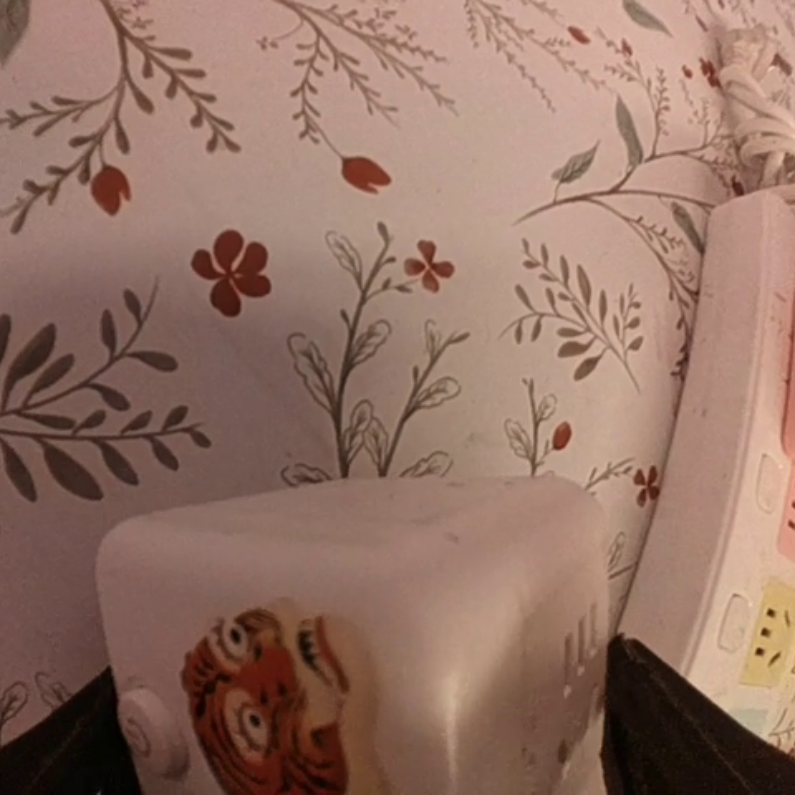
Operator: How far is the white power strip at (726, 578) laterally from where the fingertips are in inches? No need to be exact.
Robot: right by 4
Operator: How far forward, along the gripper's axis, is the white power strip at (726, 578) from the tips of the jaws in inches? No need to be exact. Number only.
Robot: 1
